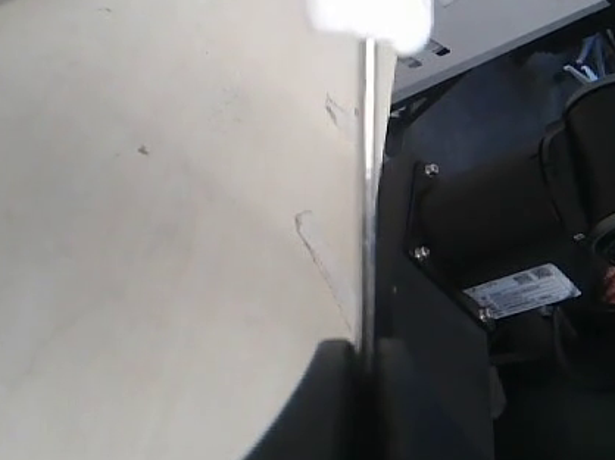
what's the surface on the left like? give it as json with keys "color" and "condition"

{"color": "off-white", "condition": "scuffed and marked"}

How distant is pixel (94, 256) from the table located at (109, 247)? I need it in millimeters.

Looks like 8 millimeters.

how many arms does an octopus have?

an octopus has eight arms.

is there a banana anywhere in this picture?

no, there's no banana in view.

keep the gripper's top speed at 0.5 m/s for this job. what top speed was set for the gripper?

the top speed is set to 0.5 m/s.

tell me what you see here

a thin shiny rod with a blurry white top hangs in front of a pale, scuffed surface, with black machinery bolted on at the right.

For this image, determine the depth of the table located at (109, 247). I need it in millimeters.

The camera is 293 millimeters from the table located at (109, 247).

